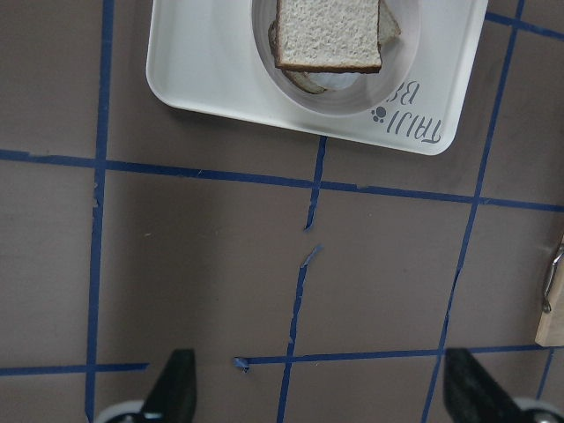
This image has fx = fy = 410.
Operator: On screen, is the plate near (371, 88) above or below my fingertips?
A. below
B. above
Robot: B
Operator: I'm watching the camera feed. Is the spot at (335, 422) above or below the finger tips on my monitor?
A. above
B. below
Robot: B
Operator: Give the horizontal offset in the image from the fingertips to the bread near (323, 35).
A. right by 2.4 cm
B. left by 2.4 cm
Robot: A
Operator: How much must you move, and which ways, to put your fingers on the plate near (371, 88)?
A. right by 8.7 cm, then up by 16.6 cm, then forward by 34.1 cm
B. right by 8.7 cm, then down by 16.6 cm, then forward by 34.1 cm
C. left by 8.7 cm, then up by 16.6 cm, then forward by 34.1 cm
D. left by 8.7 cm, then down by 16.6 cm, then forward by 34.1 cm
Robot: A
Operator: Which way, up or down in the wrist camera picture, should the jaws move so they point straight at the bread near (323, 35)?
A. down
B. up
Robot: B
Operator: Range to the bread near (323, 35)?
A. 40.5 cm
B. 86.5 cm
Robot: A
